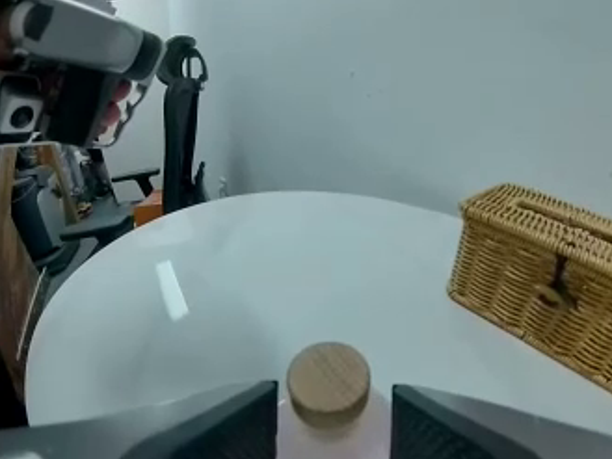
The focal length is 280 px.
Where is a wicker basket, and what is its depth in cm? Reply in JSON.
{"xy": [573, 281], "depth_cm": 17.7}
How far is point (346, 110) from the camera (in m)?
0.613
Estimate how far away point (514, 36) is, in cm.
29.1
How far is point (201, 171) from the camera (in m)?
1.036
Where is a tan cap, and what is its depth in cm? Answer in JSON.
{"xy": [328, 376], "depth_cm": 9.0}
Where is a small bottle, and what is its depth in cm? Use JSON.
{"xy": [345, 422], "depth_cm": 8.7}
